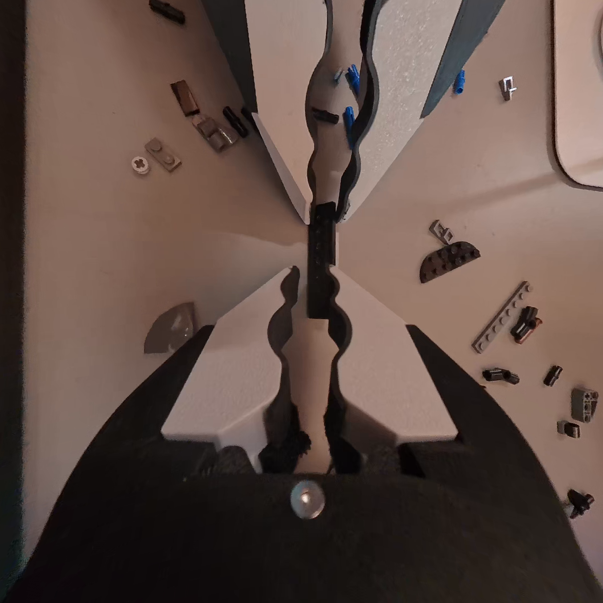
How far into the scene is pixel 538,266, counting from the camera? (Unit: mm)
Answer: 208 millimetres.
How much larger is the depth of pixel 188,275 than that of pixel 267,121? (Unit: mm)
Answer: 42 millimetres.
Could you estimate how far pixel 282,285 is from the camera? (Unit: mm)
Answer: 114 millimetres.
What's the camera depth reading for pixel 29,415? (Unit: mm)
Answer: 139 millimetres.
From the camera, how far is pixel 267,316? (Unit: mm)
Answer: 98 millimetres.
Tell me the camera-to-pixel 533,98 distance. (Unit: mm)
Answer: 208 millimetres.
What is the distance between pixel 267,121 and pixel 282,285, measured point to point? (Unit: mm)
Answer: 64 millimetres.
